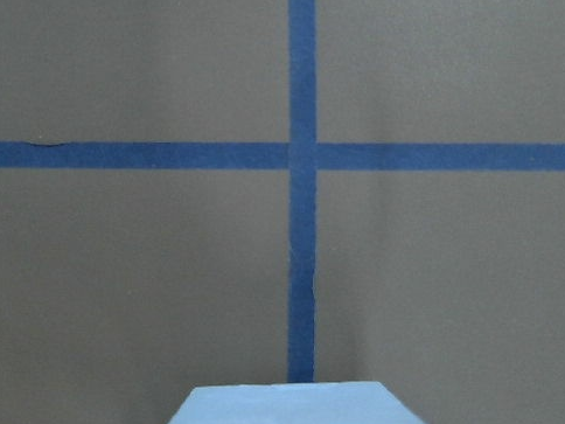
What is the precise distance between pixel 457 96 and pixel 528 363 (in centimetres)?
9.9

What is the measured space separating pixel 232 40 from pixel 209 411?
0.131 m

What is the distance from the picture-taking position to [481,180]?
0.199m

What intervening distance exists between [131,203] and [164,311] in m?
0.041

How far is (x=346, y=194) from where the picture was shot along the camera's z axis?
0.199 m

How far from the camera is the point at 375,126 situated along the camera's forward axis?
7.88 inches

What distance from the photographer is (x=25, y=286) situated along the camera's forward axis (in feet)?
0.639

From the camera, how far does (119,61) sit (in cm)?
20.1

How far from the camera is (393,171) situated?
0.199 meters

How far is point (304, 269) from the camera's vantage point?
0.197 metres

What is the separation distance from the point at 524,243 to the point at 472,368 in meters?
0.048

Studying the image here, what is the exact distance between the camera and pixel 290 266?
19.7cm

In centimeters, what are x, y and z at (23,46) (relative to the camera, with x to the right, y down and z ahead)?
(-9.7, -6.2, 20.1)

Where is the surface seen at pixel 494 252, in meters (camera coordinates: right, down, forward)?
(0.076, 0.015, 0.198)

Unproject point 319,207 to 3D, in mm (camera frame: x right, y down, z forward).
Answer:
(13, -2, 198)

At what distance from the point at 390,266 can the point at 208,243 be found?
6.6 centimetres

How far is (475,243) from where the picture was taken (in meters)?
0.198

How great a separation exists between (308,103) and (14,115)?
0.110 m
